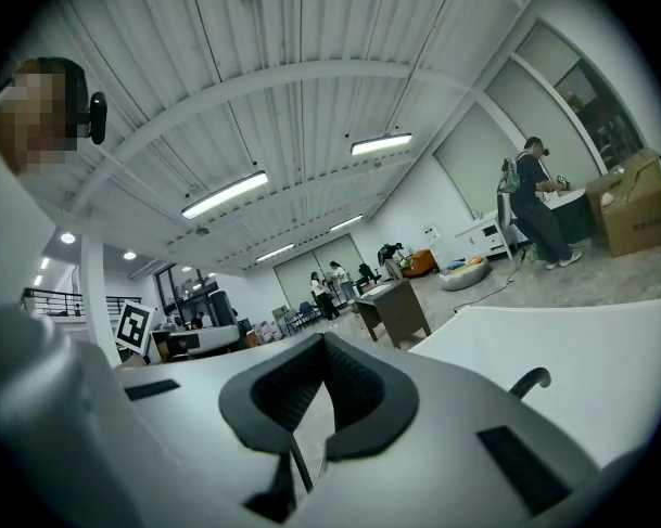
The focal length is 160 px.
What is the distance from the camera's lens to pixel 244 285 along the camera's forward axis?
531.1cm

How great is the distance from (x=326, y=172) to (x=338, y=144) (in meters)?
0.646

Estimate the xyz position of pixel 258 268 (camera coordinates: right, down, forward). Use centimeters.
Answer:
(-246.2, 16.4, 539.9)

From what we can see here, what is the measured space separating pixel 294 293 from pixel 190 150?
467.3 cm

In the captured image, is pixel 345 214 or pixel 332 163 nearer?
pixel 332 163

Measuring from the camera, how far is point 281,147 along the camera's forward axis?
1.817 m

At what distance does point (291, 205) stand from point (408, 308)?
291.4cm

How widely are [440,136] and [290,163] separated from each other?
3124mm

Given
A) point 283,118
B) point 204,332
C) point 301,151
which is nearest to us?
point 204,332

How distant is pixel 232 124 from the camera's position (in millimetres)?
1186

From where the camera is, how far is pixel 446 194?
10.185 ft

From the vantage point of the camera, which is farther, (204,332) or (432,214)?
(432,214)

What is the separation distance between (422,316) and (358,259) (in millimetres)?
4040

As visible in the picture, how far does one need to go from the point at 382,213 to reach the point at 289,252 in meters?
3.498

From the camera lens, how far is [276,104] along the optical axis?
47.47 inches

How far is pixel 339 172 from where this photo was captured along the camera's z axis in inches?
112.16

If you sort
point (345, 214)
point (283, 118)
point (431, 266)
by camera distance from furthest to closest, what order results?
1. point (345, 214)
2. point (431, 266)
3. point (283, 118)

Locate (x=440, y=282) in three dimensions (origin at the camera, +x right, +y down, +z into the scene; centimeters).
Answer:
(233.8, 41.5, 315.9)

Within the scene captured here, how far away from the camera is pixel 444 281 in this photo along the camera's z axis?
2588 millimetres

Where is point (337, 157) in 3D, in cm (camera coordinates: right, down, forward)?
(11.7, -181.4, 249.9)

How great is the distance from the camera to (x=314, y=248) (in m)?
5.444

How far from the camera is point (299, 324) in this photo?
542.3cm

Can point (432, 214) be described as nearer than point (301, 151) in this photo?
No
